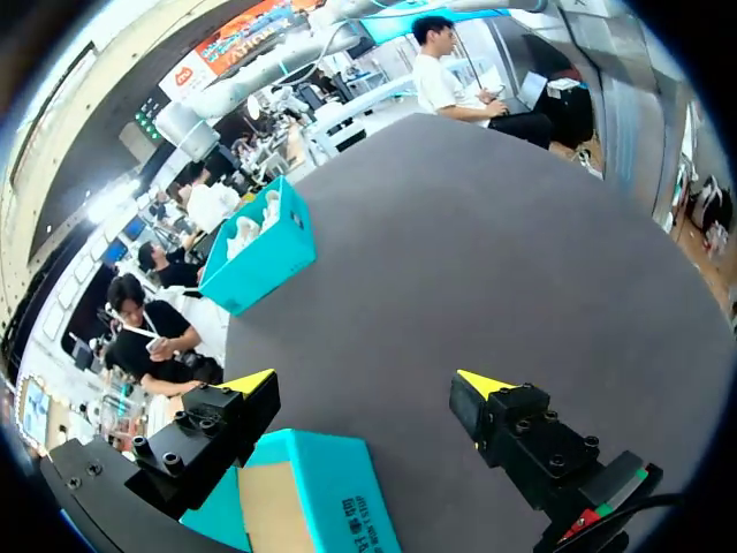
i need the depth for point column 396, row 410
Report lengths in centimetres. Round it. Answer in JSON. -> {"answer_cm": 29}
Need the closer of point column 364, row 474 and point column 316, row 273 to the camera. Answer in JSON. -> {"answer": "point column 364, row 474"}
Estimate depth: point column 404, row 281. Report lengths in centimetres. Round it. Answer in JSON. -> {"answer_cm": 41}
